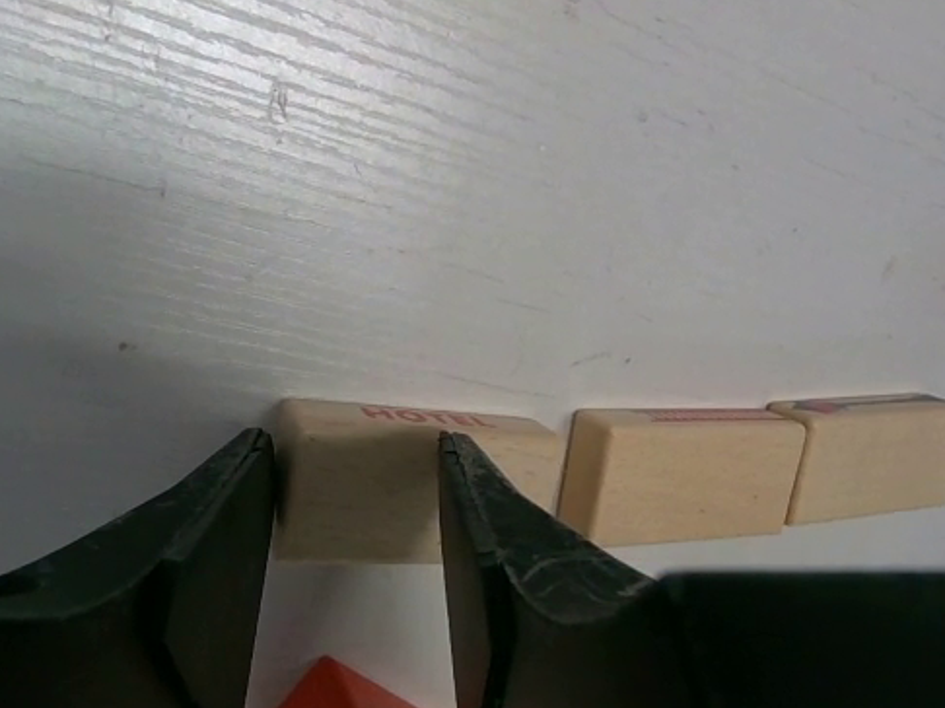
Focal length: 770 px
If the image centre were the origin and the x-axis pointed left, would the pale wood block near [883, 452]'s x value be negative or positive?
Negative.
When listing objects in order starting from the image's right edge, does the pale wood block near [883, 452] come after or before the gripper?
Before.
